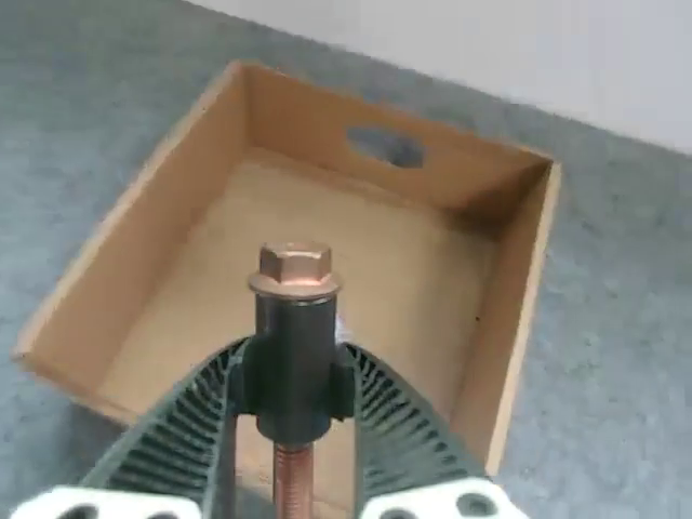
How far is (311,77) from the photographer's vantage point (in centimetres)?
37.3

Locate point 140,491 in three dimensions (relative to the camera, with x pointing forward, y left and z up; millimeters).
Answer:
(77, 34, -36)

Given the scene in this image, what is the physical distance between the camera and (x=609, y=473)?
0.246 metres

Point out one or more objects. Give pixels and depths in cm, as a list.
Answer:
- open cardboard box (162, 173): 23.9 cm

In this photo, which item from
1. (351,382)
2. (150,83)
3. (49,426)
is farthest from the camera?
(150,83)

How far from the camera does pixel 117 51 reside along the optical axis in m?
0.376

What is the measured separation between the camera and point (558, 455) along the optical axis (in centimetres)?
24.8

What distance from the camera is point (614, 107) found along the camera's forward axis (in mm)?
357

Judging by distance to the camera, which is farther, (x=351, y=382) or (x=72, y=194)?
(x=72, y=194)

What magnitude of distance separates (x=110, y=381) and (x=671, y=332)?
12.28 inches

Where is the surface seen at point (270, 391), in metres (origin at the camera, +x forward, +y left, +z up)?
(0.114, 0.020, -0.031)

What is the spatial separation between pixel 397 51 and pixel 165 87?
0.580 ft

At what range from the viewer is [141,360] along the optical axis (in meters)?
0.255

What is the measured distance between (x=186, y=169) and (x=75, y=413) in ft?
0.443

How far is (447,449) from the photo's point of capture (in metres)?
0.087

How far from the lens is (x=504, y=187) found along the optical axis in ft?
0.935

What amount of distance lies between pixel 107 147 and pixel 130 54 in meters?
0.094

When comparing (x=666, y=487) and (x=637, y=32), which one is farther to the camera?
(x=637, y=32)
